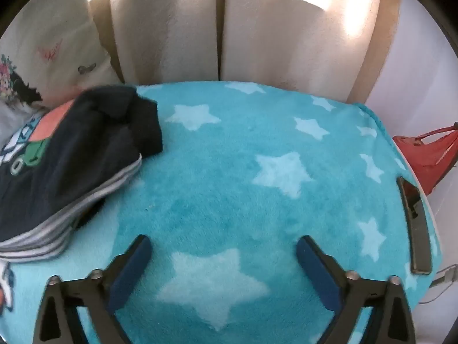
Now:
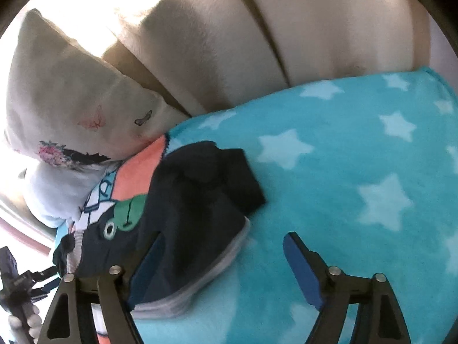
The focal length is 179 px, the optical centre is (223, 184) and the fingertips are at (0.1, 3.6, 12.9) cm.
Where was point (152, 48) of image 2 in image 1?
[126, 12]
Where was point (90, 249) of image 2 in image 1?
out of view
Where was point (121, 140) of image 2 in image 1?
[59, 83]
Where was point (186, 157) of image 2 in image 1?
[107, 93]
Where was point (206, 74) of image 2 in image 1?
[154, 51]
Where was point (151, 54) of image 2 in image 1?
[123, 16]
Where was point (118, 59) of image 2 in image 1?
[96, 11]
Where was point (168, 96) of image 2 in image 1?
[115, 59]
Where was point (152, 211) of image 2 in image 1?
[58, 136]
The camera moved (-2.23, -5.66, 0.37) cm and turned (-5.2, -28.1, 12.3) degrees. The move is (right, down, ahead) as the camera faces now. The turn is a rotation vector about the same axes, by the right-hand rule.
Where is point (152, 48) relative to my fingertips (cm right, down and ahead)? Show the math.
In image 1: (126, 12)
Lens distortion: too large to triangulate
Depth ≈ 16.3 cm
Right of the camera ≈ -8.9 cm
Down from the camera ≈ -17.0 cm
Offset = (right, down, depth) − fingertips = (-8.9, -17.0, 16.3) − (0.1, 3.6, 12.9) = (-9.0, -20.6, 3.4) cm
Between the fingers? no
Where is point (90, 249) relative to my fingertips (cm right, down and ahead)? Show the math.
In image 1: out of view, so can't triangulate
Depth ≈ 21.2 cm
Right of the camera ≈ -21.1 cm
Down from the camera ≈ 10.3 cm
Offset = (right, down, depth) − fingertips = (-21.1, 10.3, 21.2) − (0.1, 3.6, 12.9) = (-21.2, 6.7, 8.3) cm
Between the fingers? no
